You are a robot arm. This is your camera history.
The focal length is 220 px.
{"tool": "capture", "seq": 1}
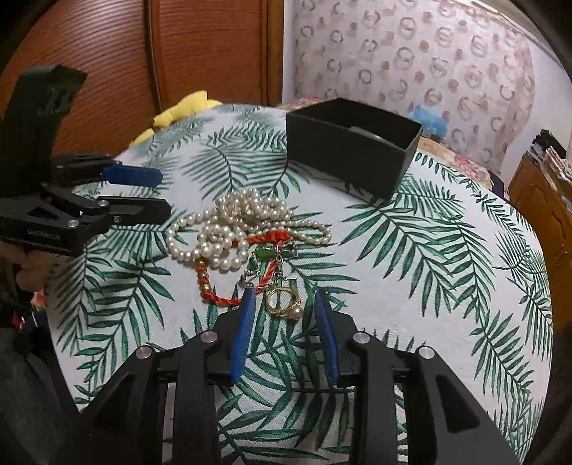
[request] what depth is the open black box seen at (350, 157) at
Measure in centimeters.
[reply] 19.2
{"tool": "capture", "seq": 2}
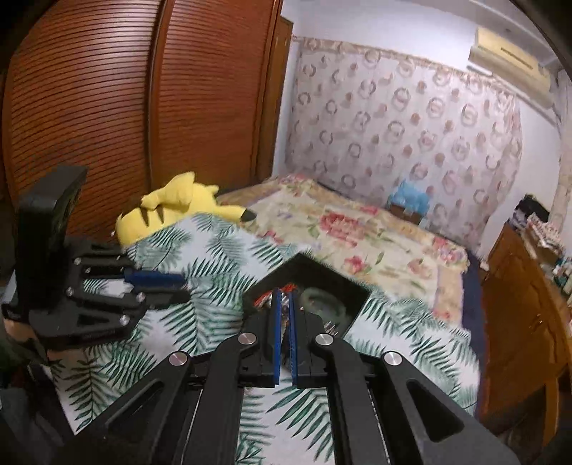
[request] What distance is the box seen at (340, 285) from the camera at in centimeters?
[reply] 31.5
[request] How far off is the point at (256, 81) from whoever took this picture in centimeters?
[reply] 104.8
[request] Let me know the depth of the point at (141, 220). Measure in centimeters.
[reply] 61.3
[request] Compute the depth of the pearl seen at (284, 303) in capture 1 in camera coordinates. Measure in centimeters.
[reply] 13.4
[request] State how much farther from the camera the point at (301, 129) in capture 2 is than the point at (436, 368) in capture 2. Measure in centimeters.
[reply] 185.9
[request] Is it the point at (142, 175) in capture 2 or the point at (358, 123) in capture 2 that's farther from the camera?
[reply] point at (358, 123) in capture 2
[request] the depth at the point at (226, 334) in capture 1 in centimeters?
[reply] 7.8
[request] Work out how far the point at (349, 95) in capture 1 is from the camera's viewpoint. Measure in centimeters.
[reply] 169.8
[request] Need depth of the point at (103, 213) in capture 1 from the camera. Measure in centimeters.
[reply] 9.6
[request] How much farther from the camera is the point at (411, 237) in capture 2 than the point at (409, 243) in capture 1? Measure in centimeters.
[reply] 96.4
